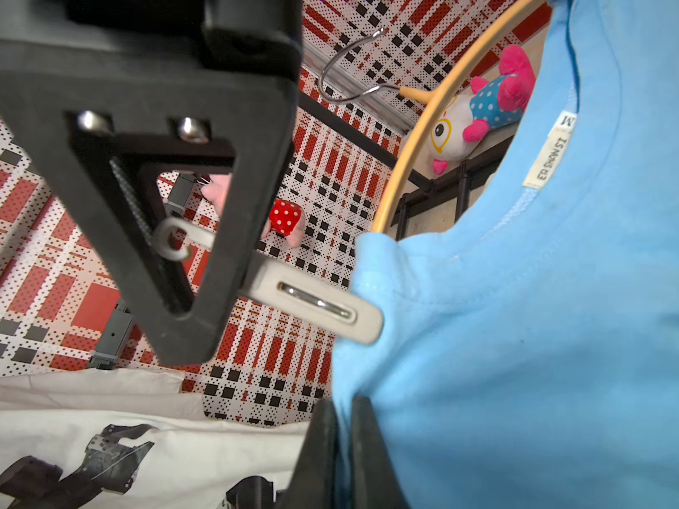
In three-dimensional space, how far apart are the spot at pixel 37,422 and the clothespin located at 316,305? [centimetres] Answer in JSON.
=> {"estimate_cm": 41.2}
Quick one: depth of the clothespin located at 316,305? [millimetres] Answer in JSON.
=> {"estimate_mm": 93}
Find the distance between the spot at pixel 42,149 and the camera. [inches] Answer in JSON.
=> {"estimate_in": 2.4}
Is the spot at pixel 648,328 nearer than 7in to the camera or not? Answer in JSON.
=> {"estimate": true}
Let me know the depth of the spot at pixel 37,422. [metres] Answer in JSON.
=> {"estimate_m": 0.309}
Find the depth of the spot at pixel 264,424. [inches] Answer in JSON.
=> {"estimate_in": 23.8}
